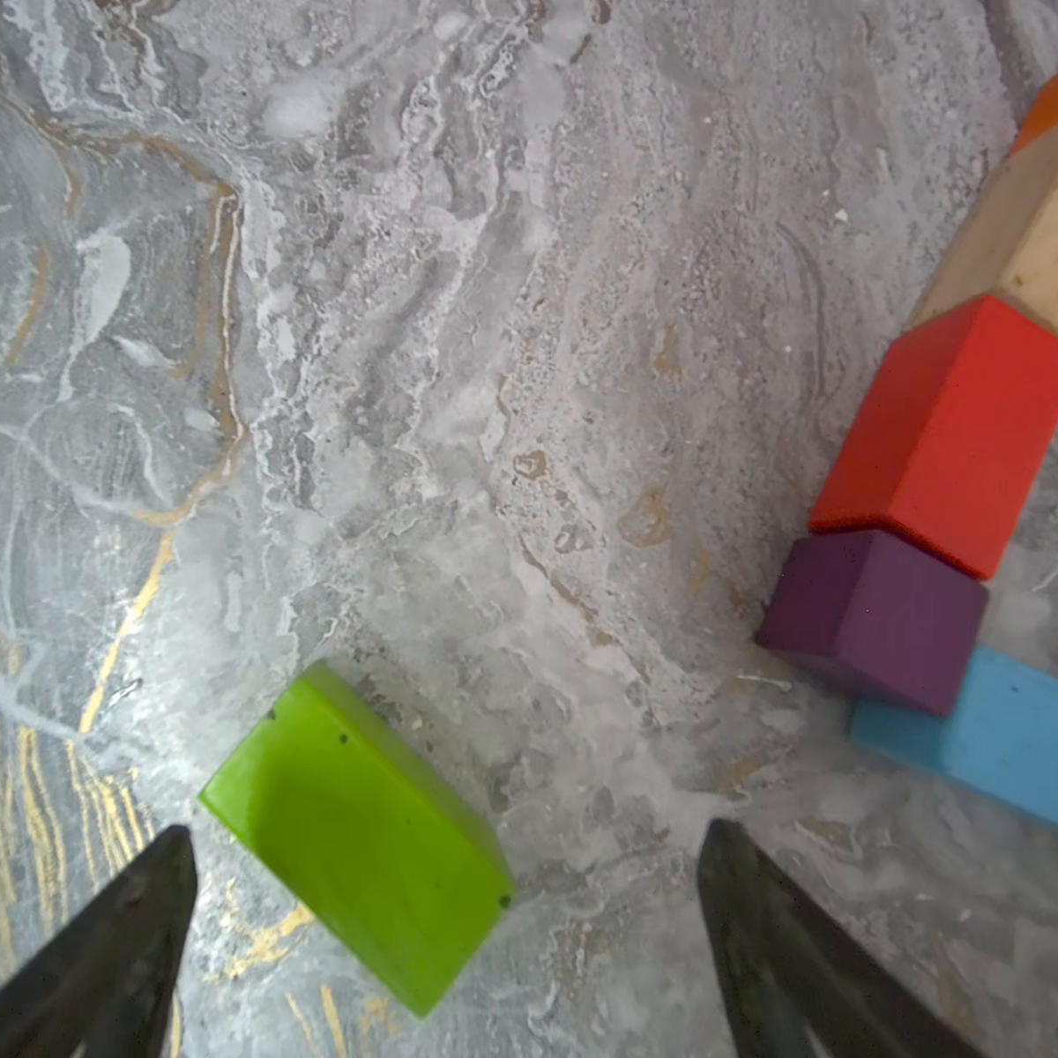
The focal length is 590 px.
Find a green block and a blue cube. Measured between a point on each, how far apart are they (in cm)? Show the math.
Green block: pixel (348, 817), depth ≈ 11.6 cm
Blue cube: pixel (1036, 743), depth ≈ 12.8 cm
Offset in the image plane ≈ 14.7 cm
Depth offset = 12.8 - 11.6 = 1.2 cm
Total distance = sqrt(offset in the image plane^2 + depth offset^2) = sqrt(14.7^2 + 1.2^2) = 14.7 cm
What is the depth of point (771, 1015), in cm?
7.9
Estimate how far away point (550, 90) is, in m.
0.16
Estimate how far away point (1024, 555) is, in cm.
16.1
